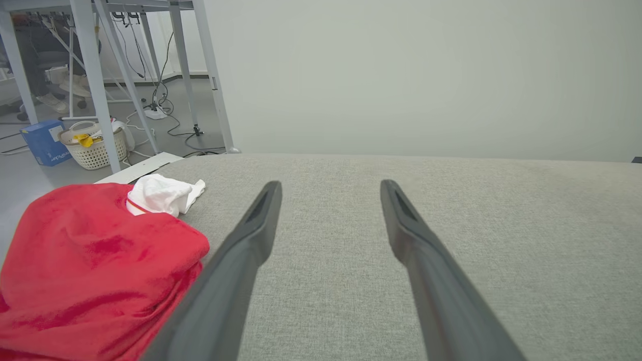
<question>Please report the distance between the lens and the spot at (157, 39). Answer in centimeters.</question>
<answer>202.0cm.</answer>
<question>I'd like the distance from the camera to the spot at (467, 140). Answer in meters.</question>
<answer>0.610m.</answer>
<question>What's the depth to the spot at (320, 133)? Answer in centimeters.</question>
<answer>65.1cm.</answer>
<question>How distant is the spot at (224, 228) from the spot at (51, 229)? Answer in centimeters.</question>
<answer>17.2cm.</answer>
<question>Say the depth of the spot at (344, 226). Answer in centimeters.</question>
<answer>28.2cm.</answer>
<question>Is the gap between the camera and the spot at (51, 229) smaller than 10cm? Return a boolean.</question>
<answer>False</answer>
